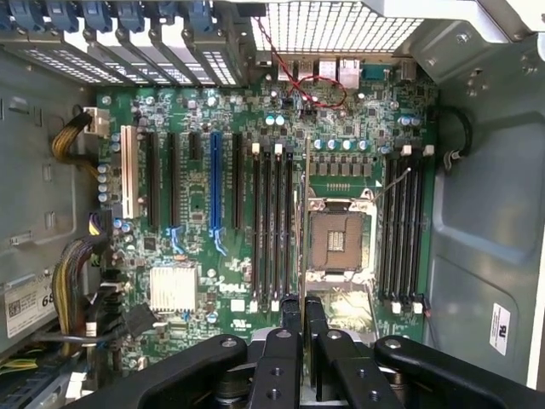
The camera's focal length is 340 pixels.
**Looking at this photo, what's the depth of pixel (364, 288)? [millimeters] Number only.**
320

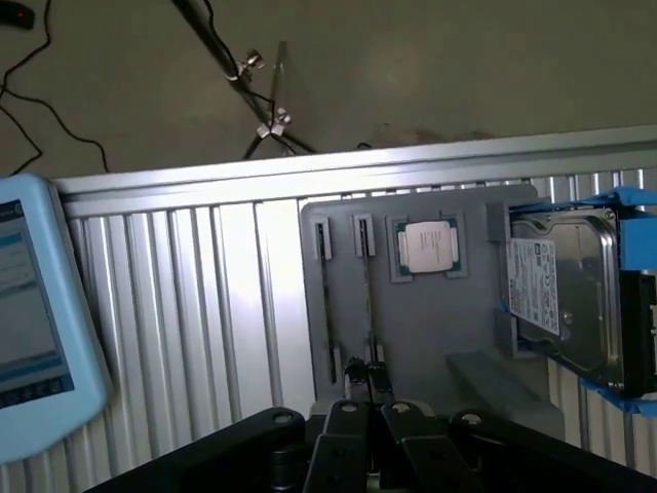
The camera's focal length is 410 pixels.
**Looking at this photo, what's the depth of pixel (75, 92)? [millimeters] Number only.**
1206

